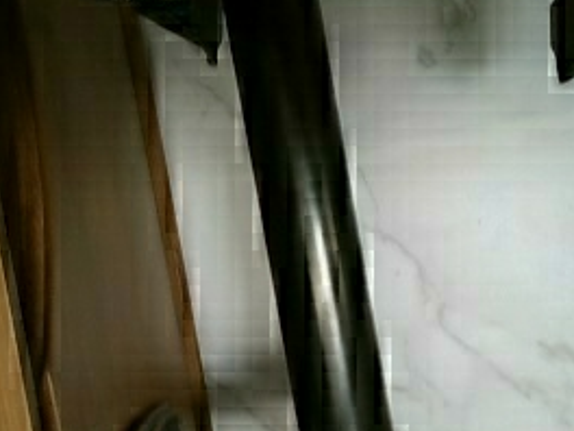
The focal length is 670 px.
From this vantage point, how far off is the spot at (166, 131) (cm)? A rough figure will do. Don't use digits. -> twenty-three centimetres
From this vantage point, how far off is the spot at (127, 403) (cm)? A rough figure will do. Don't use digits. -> sixteen centimetres
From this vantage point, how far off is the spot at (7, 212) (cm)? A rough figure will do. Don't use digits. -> eleven centimetres
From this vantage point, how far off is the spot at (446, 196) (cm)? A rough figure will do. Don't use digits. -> twenty-three centimetres
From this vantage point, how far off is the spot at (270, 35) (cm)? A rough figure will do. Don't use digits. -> fourteen centimetres
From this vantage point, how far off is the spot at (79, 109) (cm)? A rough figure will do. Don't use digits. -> fifteen centimetres
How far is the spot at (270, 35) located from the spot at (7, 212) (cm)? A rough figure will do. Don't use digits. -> seven centimetres
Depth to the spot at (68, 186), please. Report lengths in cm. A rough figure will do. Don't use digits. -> fourteen centimetres
